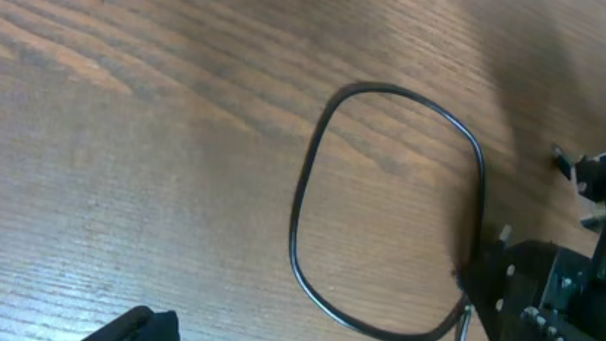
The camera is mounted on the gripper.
### Give me the depth of the spot at pixel (251, 202).
~30.0 centimetres

### Work out how far the spot at pixel (248, 306) is from the spot at pixel (251, 202).
~6.4 centimetres

### Find the distance between the spot at pixel (248, 306) and the camera.
~29.7 centimetres

### Estimate depth: the spot at pixel (600, 174).
~25.5 centimetres

### What distance separates the spot at pixel (278, 68) from the camera?
~30.8 centimetres

### How much distance separates the camera from the spot at pixel (294, 316)?
~30.4 centimetres

### For this image, determine the depth of the spot at pixel (289, 81).
~30.9 centimetres

